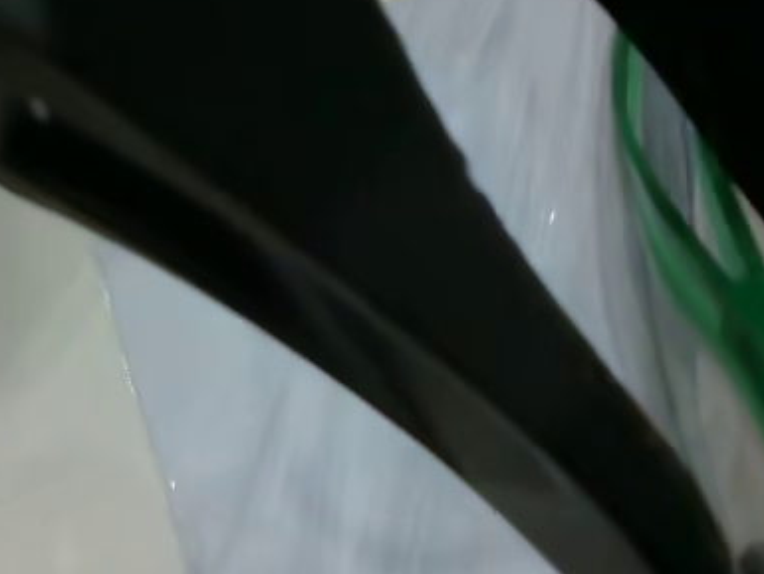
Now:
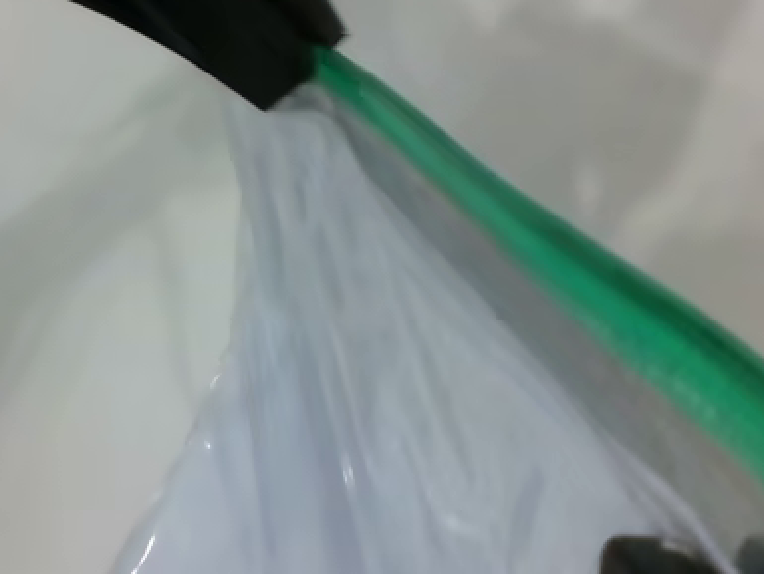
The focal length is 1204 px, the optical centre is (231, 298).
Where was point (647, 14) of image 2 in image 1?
out of view
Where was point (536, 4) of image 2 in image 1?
out of view
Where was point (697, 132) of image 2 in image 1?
out of view
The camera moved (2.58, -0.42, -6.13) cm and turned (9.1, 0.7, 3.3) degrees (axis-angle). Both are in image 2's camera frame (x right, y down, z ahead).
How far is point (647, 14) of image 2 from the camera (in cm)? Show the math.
Same point in image 1: out of view, so can't triangulate
Depth by eye ~ 36.8 cm
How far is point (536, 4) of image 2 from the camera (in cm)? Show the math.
Same point in image 1: out of view, so can't triangulate
Depth by eye ~ 39.6 cm
